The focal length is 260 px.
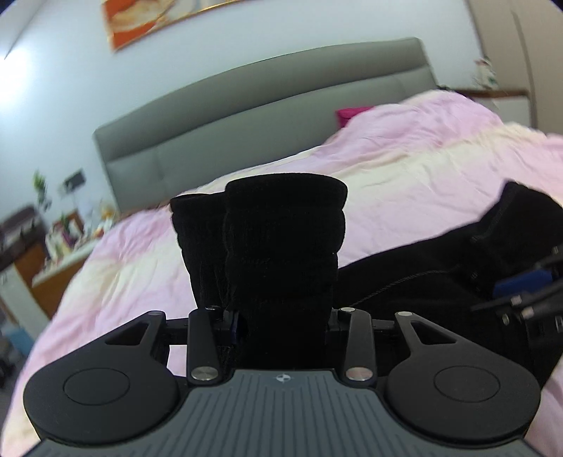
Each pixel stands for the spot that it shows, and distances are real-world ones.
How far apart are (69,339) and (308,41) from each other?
5.020 ft

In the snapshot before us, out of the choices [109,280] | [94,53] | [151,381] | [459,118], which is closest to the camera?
[151,381]

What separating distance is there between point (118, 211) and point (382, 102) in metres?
1.44

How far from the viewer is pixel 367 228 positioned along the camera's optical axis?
18.39 inches

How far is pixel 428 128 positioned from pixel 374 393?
0.96 metres

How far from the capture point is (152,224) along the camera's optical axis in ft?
2.54

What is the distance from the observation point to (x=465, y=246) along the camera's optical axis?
0.949 feet

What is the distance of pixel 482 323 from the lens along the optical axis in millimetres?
204

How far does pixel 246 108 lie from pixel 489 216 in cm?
107.2

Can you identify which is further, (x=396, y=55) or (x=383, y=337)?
(x=396, y=55)

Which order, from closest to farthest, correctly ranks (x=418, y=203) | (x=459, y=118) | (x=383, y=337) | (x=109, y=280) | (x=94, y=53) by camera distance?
(x=383, y=337)
(x=418, y=203)
(x=109, y=280)
(x=459, y=118)
(x=94, y=53)

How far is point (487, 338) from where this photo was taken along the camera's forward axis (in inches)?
7.32

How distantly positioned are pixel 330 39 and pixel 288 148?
0.70 meters

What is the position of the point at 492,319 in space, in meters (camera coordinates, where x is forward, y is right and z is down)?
(0.198, 0.226, 0.092)

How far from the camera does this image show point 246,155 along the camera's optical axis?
1.10 meters

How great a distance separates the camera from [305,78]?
107.2cm

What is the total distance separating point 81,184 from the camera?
1.21m

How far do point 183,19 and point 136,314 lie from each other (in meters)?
1.40

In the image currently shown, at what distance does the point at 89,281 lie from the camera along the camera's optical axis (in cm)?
53.7

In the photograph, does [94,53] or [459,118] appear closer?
[459,118]

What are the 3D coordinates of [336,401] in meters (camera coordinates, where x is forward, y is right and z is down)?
(0.049, 0.013, 0.038)

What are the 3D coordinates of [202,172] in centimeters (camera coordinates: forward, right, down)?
(110.4, -34.6, -27.2)

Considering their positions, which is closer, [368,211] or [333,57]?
[368,211]
